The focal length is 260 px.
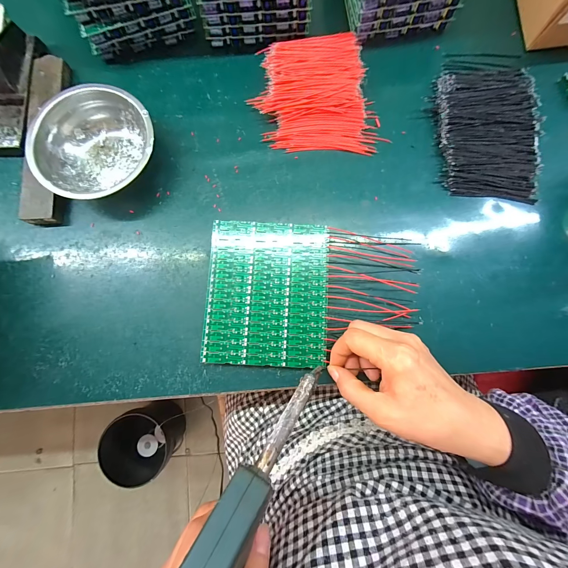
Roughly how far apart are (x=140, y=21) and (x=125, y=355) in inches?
14.71

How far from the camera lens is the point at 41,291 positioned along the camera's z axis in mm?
291

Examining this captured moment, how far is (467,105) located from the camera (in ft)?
0.97

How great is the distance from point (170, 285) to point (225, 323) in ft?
0.26

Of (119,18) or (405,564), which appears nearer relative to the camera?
(405,564)

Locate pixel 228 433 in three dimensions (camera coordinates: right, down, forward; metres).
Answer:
(-0.083, 0.222, 0.391)

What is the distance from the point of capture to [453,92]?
0.30 meters

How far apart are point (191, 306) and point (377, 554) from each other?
25.7 centimetres

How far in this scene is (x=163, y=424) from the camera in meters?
0.74

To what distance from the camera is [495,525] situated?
17.7cm

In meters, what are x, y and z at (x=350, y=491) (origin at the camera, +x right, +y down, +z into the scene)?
(0.058, 0.180, 0.229)

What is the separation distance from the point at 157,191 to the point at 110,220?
0.205 ft

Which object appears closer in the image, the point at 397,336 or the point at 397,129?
the point at 397,336

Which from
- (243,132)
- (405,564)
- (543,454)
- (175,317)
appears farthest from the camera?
(243,132)

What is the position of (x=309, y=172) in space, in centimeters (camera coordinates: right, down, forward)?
(3.0, -13.1, 31.0)

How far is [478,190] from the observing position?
0.979ft

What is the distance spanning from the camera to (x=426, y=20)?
12.42 inches

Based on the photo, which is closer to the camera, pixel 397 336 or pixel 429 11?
pixel 397 336

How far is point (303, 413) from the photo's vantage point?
0.34 metres

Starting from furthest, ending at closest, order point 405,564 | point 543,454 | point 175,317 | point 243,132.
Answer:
1. point 243,132
2. point 175,317
3. point 543,454
4. point 405,564

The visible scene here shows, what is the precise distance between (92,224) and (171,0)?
0.864ft

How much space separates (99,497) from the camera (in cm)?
87.3

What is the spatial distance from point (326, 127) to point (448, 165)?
14.6cm
